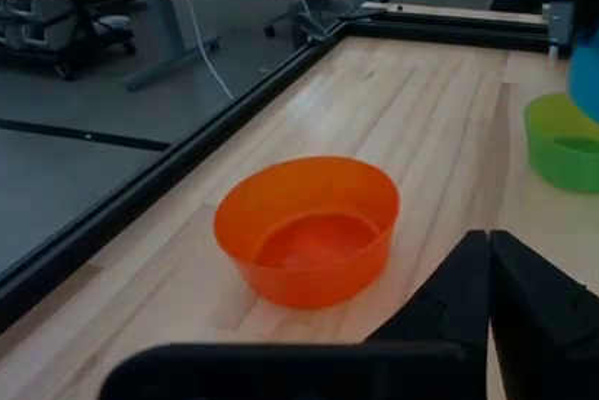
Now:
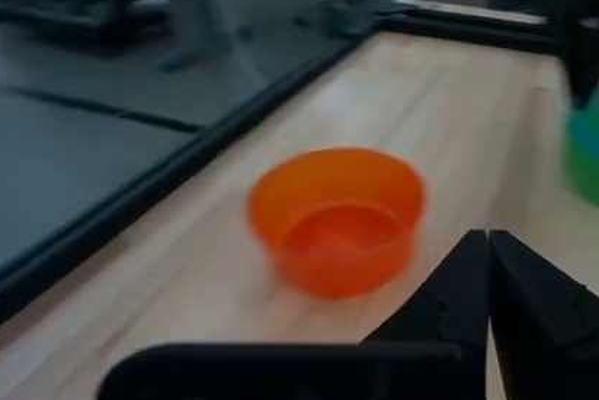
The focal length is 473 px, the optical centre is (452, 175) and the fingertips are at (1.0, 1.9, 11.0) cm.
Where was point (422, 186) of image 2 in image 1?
[395, 190]
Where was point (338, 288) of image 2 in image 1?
[315, 298]
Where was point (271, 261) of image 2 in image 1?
[244, 275]
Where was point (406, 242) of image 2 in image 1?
[382, 246]
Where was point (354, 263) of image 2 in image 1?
[330, 271]
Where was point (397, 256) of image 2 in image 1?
[374, 261]
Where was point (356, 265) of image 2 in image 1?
[333, 273]
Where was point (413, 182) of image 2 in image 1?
[386, 186]
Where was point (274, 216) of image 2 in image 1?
[246, 228]
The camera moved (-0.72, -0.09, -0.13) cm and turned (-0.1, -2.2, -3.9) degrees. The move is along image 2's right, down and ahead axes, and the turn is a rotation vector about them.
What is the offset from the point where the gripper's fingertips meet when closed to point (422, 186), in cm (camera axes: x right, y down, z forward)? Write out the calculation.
Match in image 1: (395, 190)
Lens distortion: small
Without the rotation = (395, 190) rotated by (0.1, 2.2, 3.9) degrees = (412, 186)
Disparity in x = 412 - 422 = -10 px
Pixels from centre = 412 - 452 = -40 px
Depth = (focal length × move right - pixels from centre × move ahead) / disparity = (473 × (-0.72) - (-40) × (-0.13)) / (-10) = (-340.56 - 5.2) / (-10) = -345.76 / (-10) = 34.6 cm
Right of the camera = (x - centre x) × depth / focal length = (422 - 452) × 34.6 / 473 = -2.2 cm
Down from the camera = (y - centre y) × depth / focal length = (186 - 175) × 34.6 / 473 = 0.8 cm
Offset = (right, down, depth) - fingertips = (-2.2, 0.8, 34.6) - (1.0, 1.9, 11.0) = (-3.2, -1.1, 23.6) cm
Is that point where the fingertips would close? no
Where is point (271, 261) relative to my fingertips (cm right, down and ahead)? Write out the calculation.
Match in image 1: (244, 275)
Lens distortion: small
Without the rotation = (244, 275) rotated by (0.1, 2.2, 3.9) degrees = (259, 259)
Disparity in x = 259 - 271 = -12 px
Pixels from centre = 259 - 452 = -193 px
Depth = (focal length × move right - pixels from centre × move ahead) / disparity = (473 × (-0.72) - (-193) × (-0.13)) / (-12) = (-340.56 - 25.09) / (-12) = -365.65 / (-12) = 30.5 cm
Right of the camera = (x - centre x) × depth / focal length = (271 - 452) × 30.5 / 473 = -11.7 cm
Down from the camera = (y - centre y) × depth / focal length = (261 - 175) × 30.5 / 473 = 5.5 cm
Offset = (right, down, depth) - fingertips = (-11.7, 5.5, 30.5) - (1.0, 1.9, 11.0) = (-12.7, 3.6, 19.5) cm
Is that point where the fingertips would close? no
